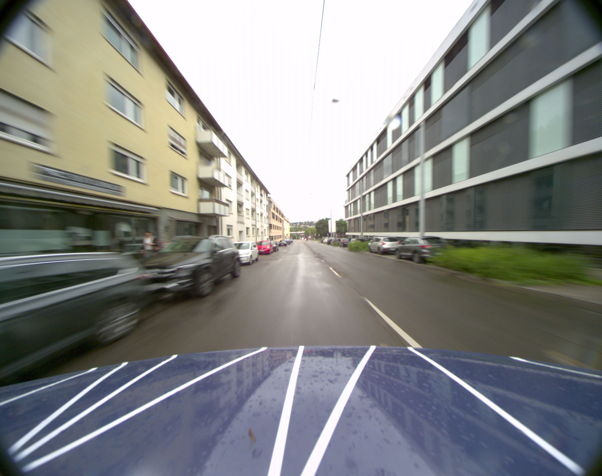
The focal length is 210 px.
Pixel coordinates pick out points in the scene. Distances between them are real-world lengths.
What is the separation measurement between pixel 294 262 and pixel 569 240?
13.3m

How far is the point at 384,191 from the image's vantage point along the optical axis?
29.6 m

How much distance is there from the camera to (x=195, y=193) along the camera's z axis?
15.7 meters

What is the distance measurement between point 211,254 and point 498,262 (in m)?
10.2

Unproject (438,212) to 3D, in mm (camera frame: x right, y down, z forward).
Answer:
(11634, -2410, 18017)

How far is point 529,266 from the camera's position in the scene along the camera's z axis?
7343mm

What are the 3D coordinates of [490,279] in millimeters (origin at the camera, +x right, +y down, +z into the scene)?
(6537, 1336, 7336)

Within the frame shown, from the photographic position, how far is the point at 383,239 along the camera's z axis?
18273 mm

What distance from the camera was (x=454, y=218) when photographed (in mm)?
16112

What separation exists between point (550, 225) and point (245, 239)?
27843mm

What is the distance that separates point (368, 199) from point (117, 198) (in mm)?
34193

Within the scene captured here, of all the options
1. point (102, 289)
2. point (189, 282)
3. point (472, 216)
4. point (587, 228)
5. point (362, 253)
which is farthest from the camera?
point (362, 253)

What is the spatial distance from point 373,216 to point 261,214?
69.2 ft

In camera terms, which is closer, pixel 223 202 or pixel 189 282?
pixel 189 282

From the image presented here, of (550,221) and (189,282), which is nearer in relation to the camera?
(189,282)

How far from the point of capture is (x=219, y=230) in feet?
66.4

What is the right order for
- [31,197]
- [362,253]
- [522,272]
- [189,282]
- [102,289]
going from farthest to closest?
[362,253]
[522,272]
[31,197]
[189,282]
[102,289]

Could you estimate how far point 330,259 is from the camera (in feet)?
51.2

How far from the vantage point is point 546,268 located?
22.7 feet

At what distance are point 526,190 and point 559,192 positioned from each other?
1.48 metres

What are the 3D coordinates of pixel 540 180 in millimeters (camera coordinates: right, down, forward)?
(11587, -2917, 10276)

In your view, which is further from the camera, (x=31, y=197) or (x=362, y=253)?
(x=362, y=253)

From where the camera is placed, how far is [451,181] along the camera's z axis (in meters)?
16.4
